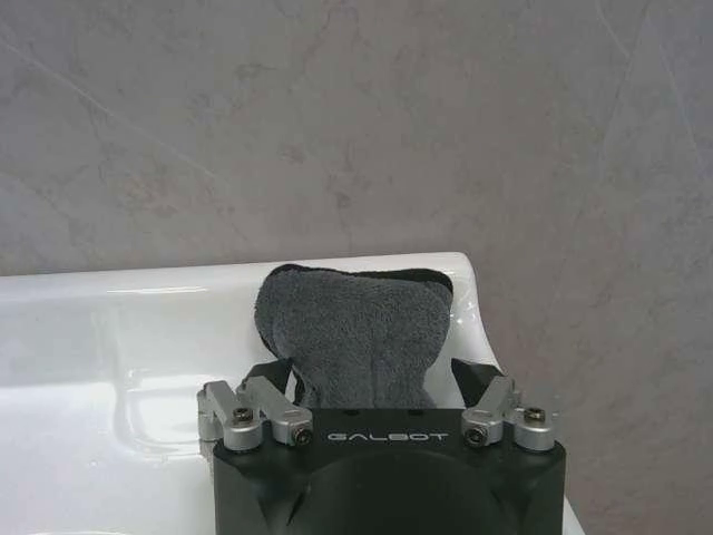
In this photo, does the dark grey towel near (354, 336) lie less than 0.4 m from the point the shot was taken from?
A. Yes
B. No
A
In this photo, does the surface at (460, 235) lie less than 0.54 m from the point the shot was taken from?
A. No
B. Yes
B
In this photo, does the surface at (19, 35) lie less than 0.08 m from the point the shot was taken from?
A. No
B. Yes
A
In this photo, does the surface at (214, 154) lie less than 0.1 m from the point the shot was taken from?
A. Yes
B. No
B
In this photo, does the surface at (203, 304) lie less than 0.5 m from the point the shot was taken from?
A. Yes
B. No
A
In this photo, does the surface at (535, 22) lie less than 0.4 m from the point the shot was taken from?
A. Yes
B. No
A
